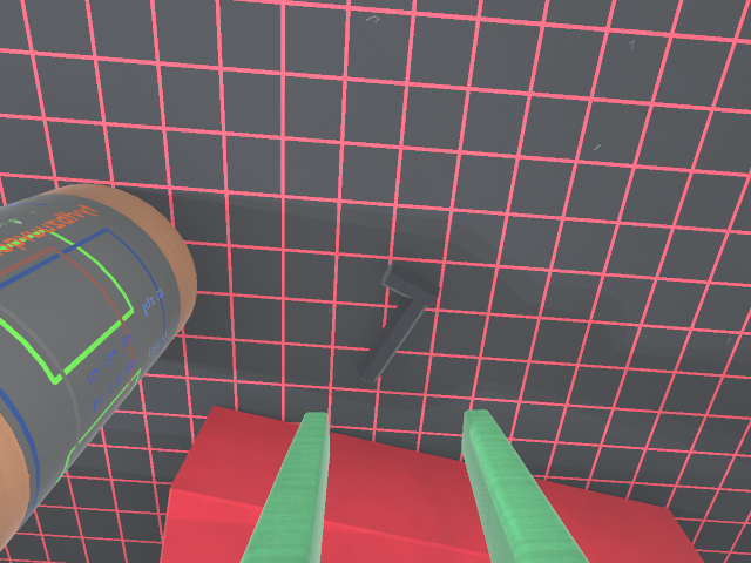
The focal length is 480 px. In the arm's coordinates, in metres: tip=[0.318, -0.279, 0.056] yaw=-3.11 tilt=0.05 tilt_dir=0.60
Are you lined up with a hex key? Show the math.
Hex key: at (399, 319)
Where the gripper would land: (393, 352)
Gap right in the image: about 0.002 m
Gap up in the image: about 0.013 m
Image right, in the arm's axes = (cos(yaw), sin(yaw)) = (cos(-3.11), sin(-3.11)) = (-1.000, -0.032)
Image up, in the arm's axes = (-sin(yaw), cos(yaw)) = (0.032, -1.000)
Move = gap right * image right + gap up * image up = 0.002 * (-1.000, -0.032) + 0.013 * (0.032, -1.000) = (-0.002, -0.013) m
Goal = tip + move = (0.318, -0.279) + (-0.002, -0.013) = (0.316, -0.292) m
Distance to move = sqrt((-0.002)^2 + (-0.013)^2) = 0.013 m
Lined up (within 0.02 m)? 0.013 < 0.02, so yes
